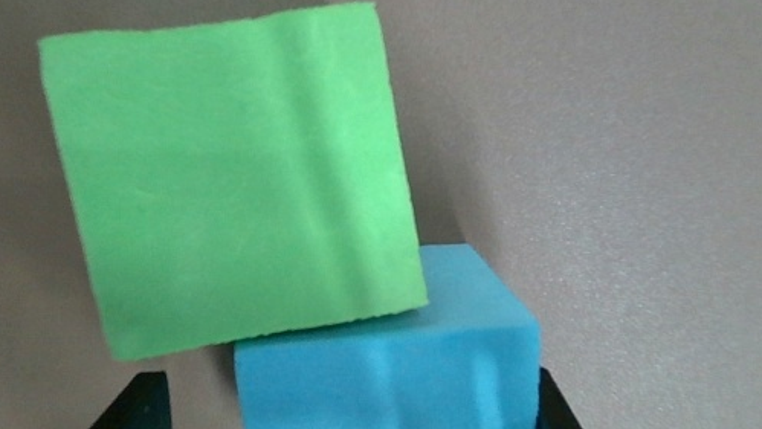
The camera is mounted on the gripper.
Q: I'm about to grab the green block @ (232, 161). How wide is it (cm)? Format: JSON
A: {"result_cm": 5.9}
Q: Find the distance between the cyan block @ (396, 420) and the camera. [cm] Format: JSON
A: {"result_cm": 11.8}
